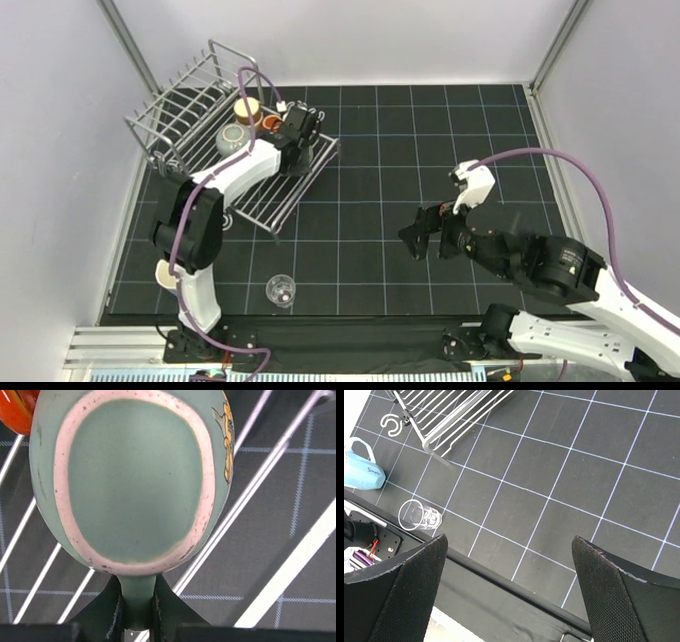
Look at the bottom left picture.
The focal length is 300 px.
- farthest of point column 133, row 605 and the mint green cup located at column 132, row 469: Point column 133, row 605
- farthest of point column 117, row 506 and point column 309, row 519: Point column 309, row 519
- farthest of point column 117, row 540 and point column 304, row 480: Point column 304, row 480
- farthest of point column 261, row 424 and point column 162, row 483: Point column 261, row 424
